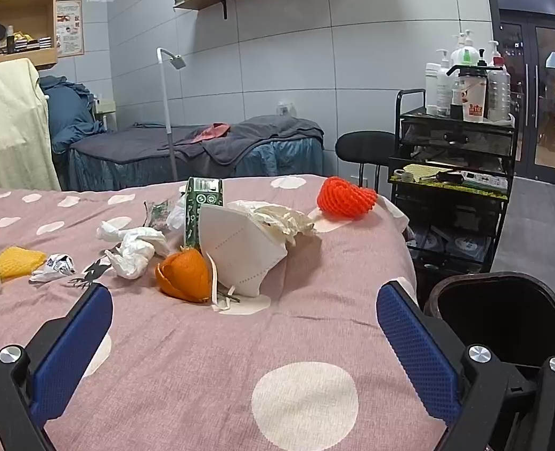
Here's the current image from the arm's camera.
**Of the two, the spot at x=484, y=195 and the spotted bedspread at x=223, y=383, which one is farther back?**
spot at x=484, y=195

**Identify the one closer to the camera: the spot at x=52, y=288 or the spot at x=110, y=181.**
spot at x=52, y=288

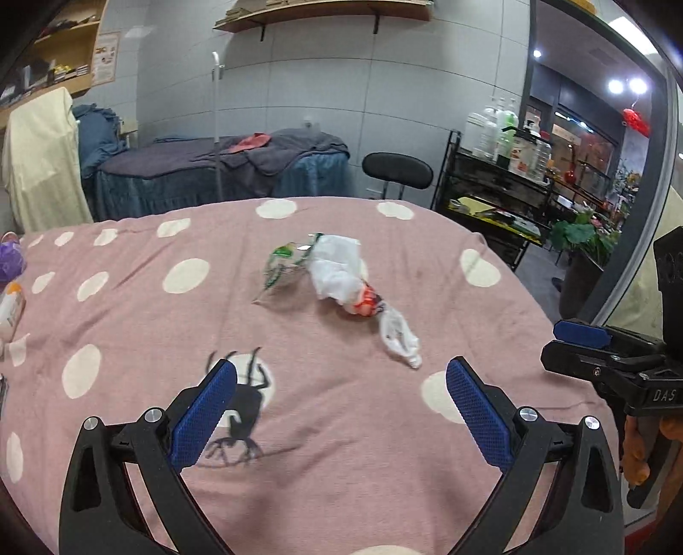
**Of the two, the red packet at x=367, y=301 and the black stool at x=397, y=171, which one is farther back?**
black stool

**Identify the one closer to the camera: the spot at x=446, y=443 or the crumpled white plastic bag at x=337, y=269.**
spot at x=446, y=443

